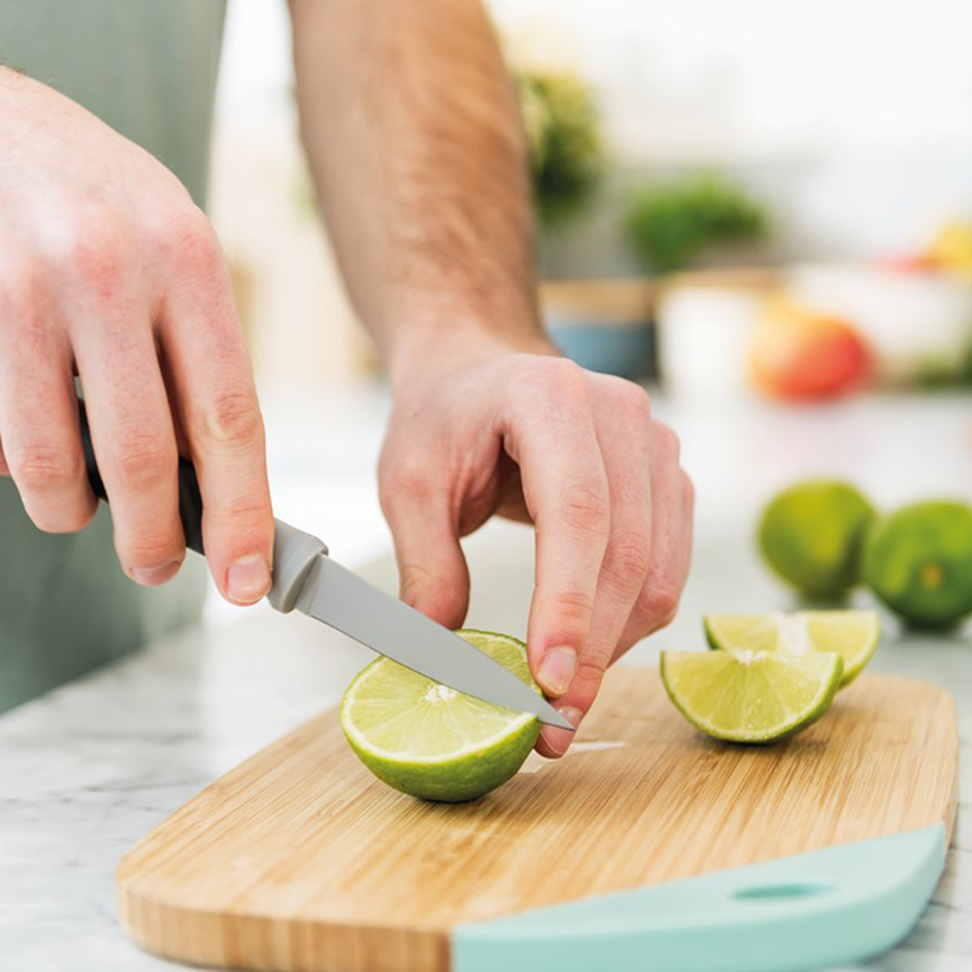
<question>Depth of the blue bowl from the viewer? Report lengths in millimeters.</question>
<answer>1703 mm.</answer>
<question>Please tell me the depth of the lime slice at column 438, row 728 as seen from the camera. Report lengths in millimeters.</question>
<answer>600 mm.</answer>
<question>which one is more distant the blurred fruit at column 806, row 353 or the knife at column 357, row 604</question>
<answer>The blurred fruit.</answer>
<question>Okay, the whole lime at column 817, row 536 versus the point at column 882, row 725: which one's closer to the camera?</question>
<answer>The point at column 882, row 725.</answer>
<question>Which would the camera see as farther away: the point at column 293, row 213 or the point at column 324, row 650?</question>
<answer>The point at column 293, row 213.</answer>
